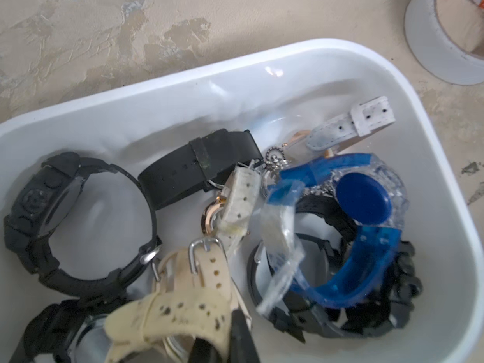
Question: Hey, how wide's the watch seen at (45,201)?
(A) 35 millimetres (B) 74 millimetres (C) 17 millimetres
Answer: (B) 74 millimetres

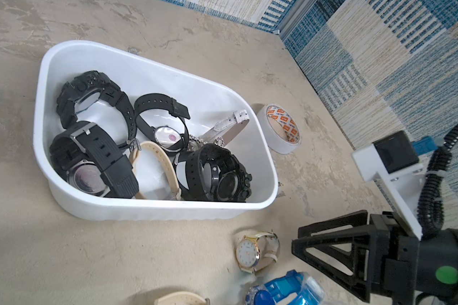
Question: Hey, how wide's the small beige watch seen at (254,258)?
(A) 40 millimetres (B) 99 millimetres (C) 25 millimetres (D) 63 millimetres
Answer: (A) 40 millimetres

